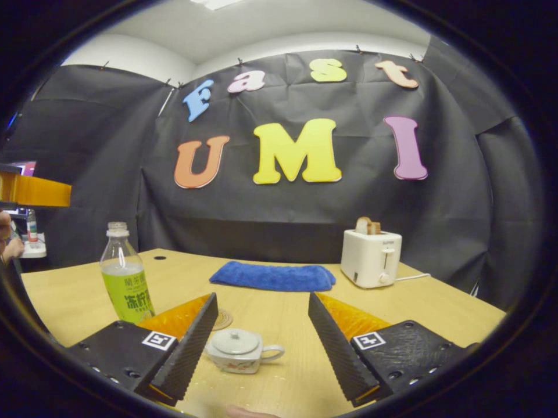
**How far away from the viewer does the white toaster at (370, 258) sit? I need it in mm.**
417mm

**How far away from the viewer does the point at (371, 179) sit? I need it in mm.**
613mm

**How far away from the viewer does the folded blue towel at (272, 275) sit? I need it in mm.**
515mm

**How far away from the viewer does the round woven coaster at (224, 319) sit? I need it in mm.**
276mm

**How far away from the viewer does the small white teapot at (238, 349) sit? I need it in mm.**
132mm

